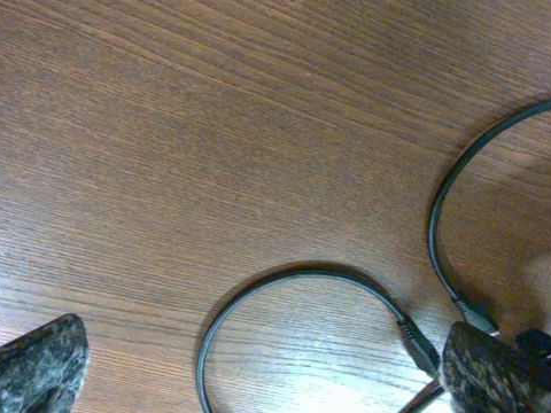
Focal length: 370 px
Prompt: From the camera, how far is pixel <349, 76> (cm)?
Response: 20.7 centimeters

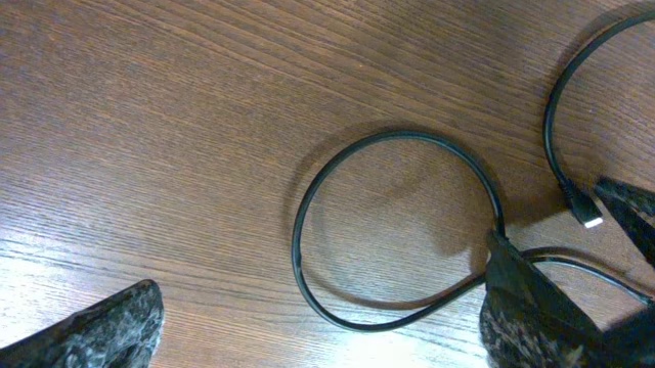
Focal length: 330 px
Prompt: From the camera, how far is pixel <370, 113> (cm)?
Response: 21.3 centimeters

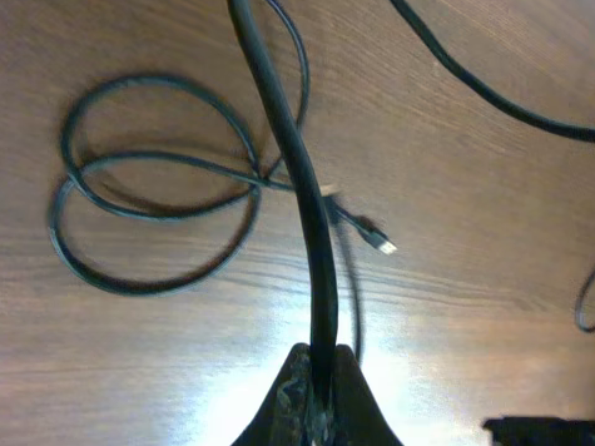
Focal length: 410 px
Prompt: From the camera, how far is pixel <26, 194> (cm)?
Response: 24.7 centimeters

